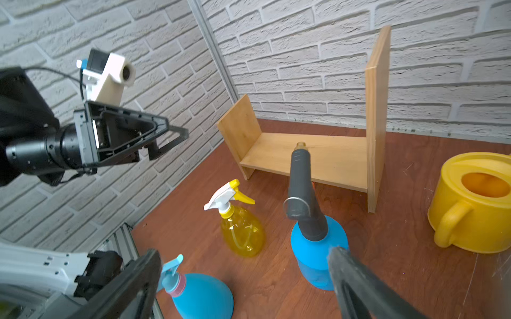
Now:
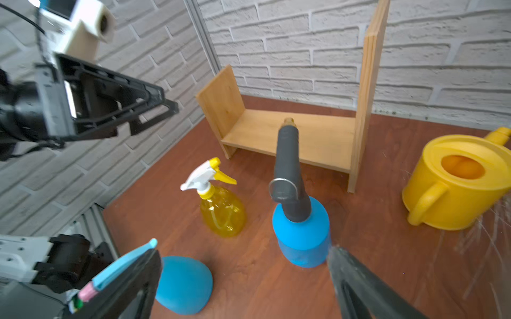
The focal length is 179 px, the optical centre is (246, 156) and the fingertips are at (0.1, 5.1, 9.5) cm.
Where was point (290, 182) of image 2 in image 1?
[303, 201]
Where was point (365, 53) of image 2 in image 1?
[367, 83]
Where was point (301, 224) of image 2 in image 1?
[319, 243]
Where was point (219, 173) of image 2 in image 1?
[238, 193]
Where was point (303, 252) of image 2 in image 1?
[322, 272]
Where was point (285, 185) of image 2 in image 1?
[298, 203]
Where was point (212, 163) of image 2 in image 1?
[232, 184]
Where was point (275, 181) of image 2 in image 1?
[288, 200]
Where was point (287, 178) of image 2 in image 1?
[299, 197]
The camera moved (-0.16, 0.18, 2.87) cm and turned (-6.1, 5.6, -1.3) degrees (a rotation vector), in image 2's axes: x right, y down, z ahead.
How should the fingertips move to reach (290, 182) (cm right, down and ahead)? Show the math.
In image 1: (303, 201)
Lens distortion: small
Corrected for the turn = (303, 201) rotated by (6.1, -5.6, 1.3) degrees = (283, 181)
Parallax in x = 283 - 290 = -7 px, too small to triangulate
Depth ~ 18.7 cm
Right of the camera ~ 4.6 cm
Down from the camera ~ 2.5 cm
Offset = (right, down, depth) - fingertips = (4.6, 2.5, 18.7) - (0.1, 5.1, 9.5) = (4.5, -2.6, 9.2) cm
Between the fingers? no
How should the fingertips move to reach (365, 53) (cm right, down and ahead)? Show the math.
In image 1: (367, 83)
Lens distortion: small
Corrected for the turn = (367, 83) rotated by (6.1, -5.6, 1.3) degrees = (350, 68)
Parallax in x = 350 - 365 = -15 px
Pixels from centre = 350 - 246 = 104 px
Depth = (focal length * move right - pixels from centre * move ahead) / parallax = (179 * (-0.16) - 104 * 2.87) / (-15) = (-28.64 - 298.48) / (-15) = -327.12 / (-15) = 21.8 cm
Right of the camera ~ 14.5 cm
Down from the camera ~ -11.8 cm
Offset = (right, down, depth) - fingertips = (14.5, -11.8, 21.8) - (0.1, 5.1, 9.5) = (14.4, -16.9, 12.3) cm
Between the fingers? no
